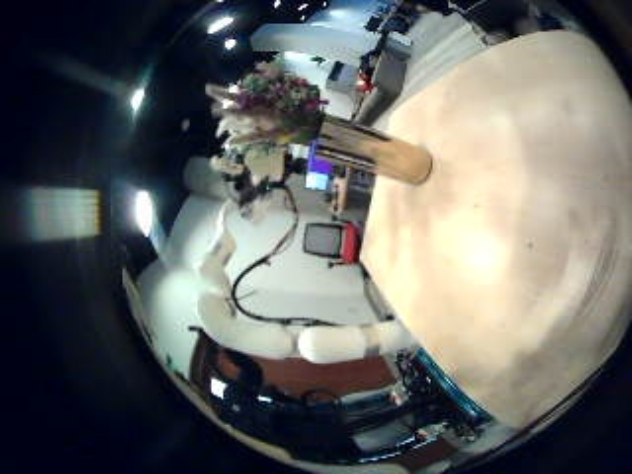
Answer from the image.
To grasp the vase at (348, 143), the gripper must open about 8.8 centimetres.
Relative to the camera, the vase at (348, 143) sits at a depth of 28.1 centimetres.
